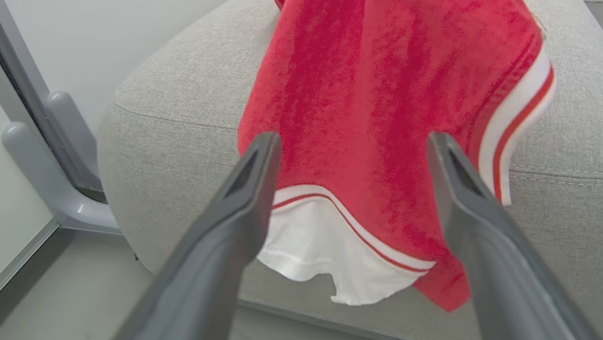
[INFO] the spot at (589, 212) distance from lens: 0.249 m
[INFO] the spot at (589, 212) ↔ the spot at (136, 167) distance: 0.390 m
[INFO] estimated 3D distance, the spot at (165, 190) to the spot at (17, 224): 0.357 m
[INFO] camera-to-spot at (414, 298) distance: 0.346 m
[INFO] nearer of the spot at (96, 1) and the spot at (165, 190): the spot at (165, 190)
